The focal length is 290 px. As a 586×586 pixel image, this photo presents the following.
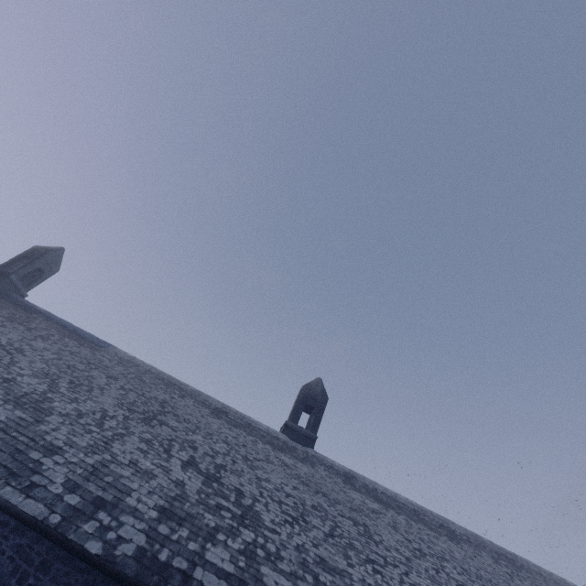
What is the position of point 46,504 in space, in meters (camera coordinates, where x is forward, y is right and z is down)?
(6.99, -5.89, 5.04)

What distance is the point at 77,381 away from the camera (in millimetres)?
11891

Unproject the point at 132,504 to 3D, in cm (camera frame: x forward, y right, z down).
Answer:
(793, -435, 571)

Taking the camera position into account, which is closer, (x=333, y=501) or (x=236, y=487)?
(x=236, y=487)

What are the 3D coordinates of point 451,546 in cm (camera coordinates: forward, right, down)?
(1261, 684, 1090)

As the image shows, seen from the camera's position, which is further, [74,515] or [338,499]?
[338,499]

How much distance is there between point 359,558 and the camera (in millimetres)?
9688

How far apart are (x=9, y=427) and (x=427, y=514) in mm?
17019

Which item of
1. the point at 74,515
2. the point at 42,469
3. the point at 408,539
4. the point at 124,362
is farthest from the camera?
the point at 124,362

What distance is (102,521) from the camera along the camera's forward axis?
7176 millimetres

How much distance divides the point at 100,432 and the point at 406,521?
13.1 m

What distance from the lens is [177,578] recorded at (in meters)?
6.70

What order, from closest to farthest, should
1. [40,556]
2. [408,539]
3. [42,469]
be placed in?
[40,556], [42,469], [408,539]

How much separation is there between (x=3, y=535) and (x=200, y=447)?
19.1 feet

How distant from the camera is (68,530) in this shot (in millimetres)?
6648

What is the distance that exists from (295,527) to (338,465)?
17.9 ft

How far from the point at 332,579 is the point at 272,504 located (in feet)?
9.04

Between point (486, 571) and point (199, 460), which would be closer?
point (199, 460)

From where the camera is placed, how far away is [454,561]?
11.7 metres

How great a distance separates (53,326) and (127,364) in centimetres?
454

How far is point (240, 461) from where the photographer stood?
38.8 feet

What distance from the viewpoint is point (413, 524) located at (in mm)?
12984

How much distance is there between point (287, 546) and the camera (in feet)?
29.2
